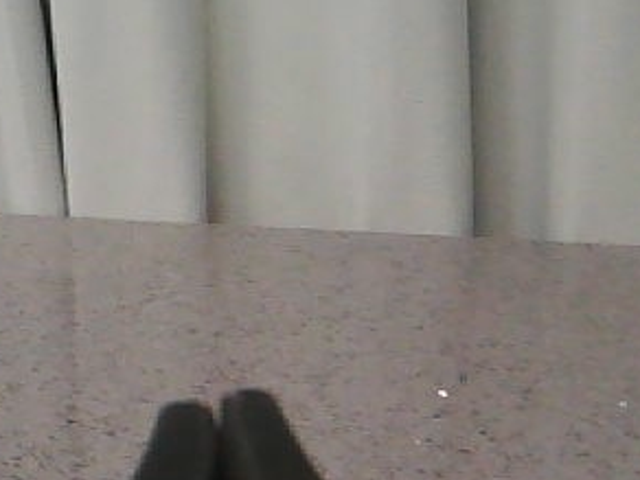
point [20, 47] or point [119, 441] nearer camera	Point [119, 441]
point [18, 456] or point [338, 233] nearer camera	Point [18, 456]
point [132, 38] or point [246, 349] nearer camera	Point [246, 349]
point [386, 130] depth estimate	64.8cm
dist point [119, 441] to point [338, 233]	26.4cm
